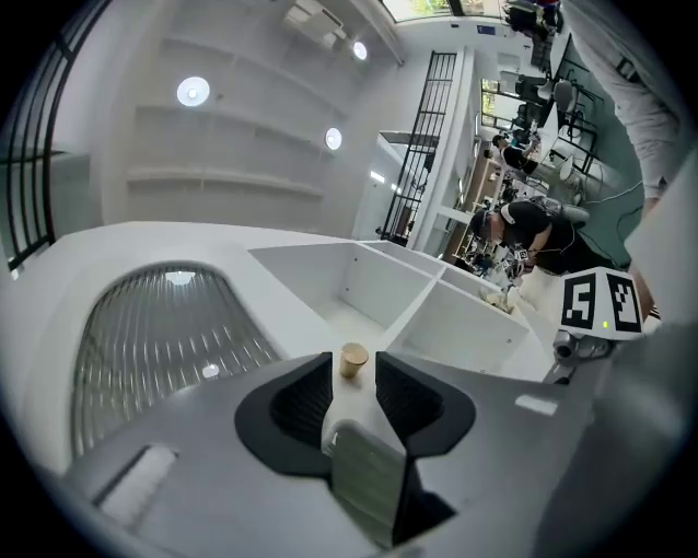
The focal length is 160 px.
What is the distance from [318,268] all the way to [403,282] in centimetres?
26.1

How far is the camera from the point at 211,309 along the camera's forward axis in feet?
0.429

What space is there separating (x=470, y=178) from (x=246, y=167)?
6916 mm

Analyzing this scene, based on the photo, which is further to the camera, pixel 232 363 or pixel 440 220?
pixel 440 220

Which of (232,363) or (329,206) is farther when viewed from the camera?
(329,206)

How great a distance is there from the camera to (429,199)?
3273 mm

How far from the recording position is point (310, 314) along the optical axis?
163 mm

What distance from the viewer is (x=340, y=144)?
144.39 inches

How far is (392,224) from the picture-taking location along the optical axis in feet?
13.921

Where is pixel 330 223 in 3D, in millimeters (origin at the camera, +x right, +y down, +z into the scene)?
(-544, -1661, 4792)

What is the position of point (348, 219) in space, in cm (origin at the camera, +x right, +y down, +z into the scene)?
(-1.9, -187.0, 498.5)

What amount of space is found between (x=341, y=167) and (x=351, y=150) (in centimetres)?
58.3

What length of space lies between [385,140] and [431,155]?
1.839 meters

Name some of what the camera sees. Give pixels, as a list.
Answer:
- knob (352, 359)
- ribbed glass panel (164, 338)

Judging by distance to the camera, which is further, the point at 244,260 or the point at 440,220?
the point at 440,220

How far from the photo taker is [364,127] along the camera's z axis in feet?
11.928

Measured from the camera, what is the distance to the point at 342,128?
3.423 m

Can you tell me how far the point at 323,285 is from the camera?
537 millimetres
